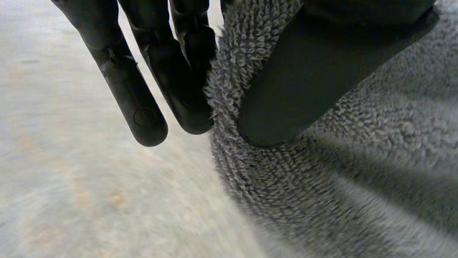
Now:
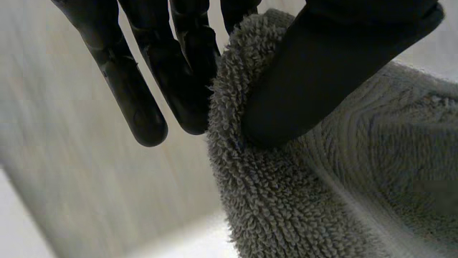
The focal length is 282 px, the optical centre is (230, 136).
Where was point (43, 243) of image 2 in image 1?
out of view
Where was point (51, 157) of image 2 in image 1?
out of view
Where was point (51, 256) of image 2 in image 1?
out of view
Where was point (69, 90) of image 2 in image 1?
out of view
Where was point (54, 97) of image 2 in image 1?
out of view
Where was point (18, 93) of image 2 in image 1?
out of view
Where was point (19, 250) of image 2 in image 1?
out of view
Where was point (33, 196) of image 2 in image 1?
out of view
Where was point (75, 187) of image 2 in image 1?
out of view
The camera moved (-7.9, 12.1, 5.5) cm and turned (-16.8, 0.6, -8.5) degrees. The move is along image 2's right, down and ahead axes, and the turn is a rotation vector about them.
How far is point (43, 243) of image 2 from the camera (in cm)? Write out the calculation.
Match in image 1: out of view, so can't triangulate
Estimated depth ≈ 50.4 cm
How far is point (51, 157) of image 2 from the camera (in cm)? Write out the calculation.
Match in image 1: out of view, so can't triangulate
Estimated depth ≈ 50.3 cm
